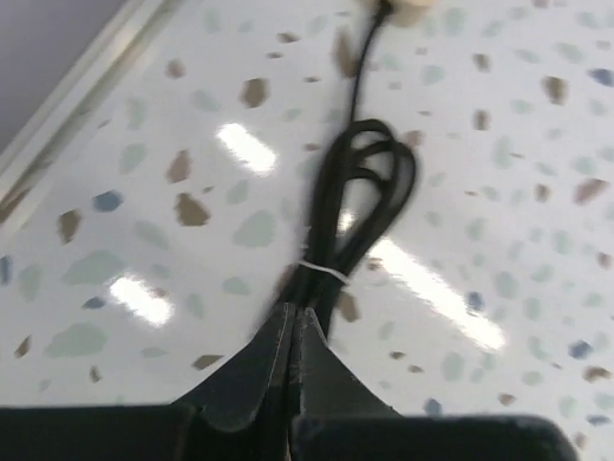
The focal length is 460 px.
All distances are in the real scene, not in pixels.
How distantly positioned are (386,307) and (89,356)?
0.603 feet

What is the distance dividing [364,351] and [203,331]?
10.2 centimetres

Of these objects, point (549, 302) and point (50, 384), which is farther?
point (549, 302)

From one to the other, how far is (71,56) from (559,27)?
1.024ft

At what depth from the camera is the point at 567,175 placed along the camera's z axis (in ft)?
1.02

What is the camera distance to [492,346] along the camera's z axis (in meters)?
0.31

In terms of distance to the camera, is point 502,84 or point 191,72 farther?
point 502,84

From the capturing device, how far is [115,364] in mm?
276

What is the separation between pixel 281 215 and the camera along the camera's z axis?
28.6 centimetres

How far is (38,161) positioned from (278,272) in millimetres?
154

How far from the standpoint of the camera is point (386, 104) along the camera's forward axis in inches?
11.53

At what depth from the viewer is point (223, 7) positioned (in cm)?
27.9

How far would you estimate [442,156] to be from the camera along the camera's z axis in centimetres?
29.8

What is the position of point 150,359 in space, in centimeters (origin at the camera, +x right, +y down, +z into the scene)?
(-9.4, 7.8, 27.9)

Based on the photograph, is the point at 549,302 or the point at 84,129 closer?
the point at 84,129

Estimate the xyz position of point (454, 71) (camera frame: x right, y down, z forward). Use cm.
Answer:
(9.6, -10.3, 29.8)

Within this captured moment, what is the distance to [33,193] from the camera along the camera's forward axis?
0.27m

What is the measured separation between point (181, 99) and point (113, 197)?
0.07 m

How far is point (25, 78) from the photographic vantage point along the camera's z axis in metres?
0.25

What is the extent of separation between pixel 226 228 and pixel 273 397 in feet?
0.69

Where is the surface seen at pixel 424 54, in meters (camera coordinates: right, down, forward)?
(0.076, -0.113, 0.295)
